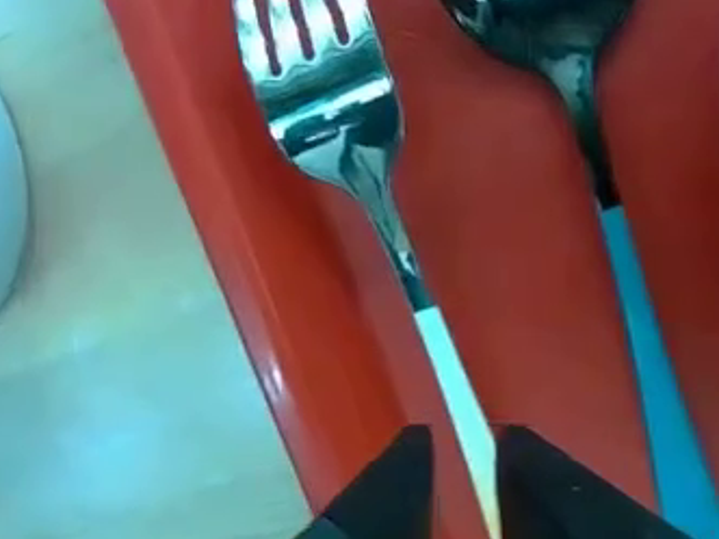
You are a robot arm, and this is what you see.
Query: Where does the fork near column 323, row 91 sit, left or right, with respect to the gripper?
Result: Going by the photo, left.
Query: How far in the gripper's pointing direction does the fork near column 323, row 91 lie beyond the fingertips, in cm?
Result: Still 4.8cm.
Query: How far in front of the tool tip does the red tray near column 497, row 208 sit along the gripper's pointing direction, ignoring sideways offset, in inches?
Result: Around 2.3in forward.
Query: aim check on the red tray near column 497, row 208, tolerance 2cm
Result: No.
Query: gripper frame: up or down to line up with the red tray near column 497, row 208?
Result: It's up in the gripper's frame.
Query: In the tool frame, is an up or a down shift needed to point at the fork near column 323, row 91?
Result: Move the gripper up.
